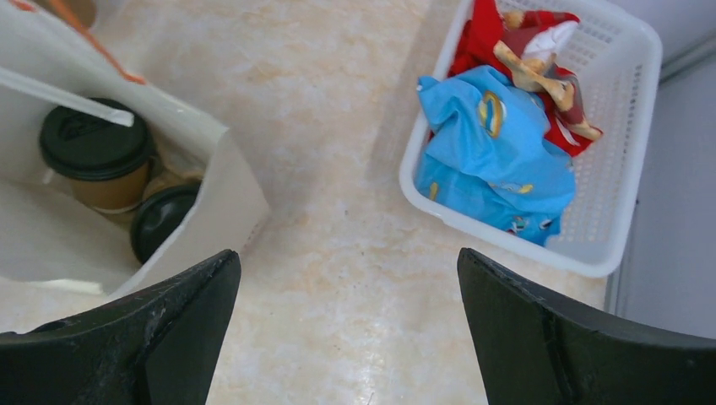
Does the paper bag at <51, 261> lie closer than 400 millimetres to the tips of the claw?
yes
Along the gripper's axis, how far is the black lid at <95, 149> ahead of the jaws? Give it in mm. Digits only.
170
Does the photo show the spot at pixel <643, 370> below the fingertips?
yes
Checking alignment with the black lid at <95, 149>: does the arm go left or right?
left
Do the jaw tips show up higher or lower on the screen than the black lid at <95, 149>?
lower
